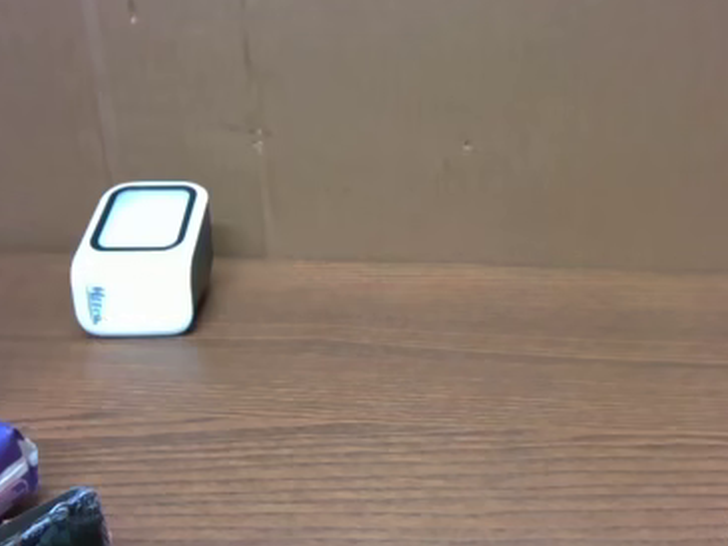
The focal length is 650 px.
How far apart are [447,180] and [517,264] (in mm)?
110

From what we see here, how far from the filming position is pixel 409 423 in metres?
0.41

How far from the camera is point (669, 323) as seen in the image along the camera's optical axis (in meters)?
0.52

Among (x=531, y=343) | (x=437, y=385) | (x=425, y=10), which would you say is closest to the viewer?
(x=437, y=385)

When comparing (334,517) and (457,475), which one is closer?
(334,517)

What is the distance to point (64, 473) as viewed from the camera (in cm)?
37.7

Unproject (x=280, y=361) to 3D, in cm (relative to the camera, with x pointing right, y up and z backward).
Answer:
(-6.0, -6.5, -48.1)

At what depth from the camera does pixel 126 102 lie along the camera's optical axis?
61.6 cm

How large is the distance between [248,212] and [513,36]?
296mm

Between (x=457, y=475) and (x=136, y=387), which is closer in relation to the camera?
(x=457, y=475)

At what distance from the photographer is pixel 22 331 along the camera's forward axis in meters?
0.53

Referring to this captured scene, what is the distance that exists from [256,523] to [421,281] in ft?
1.01

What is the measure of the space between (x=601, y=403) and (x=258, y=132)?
386mm

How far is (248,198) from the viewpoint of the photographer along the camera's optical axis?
2.099ft

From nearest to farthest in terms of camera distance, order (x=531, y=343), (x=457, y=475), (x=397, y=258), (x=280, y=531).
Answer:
(x=280, y=531), (x=457, y=475), (x=531, y=343), (x=397, y=258)

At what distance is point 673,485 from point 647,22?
0.38 meters

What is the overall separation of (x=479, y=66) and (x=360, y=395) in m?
0.31

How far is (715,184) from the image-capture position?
1.880ft

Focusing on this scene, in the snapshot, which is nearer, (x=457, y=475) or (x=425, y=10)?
(x=457, y=475)

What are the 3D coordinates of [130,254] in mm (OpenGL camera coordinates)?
(-175, 14, -505)

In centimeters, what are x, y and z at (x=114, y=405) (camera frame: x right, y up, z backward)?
(-16.3, -8.8, -43.7)

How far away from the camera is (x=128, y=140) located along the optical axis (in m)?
0.63

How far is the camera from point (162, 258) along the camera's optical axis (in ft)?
1.65
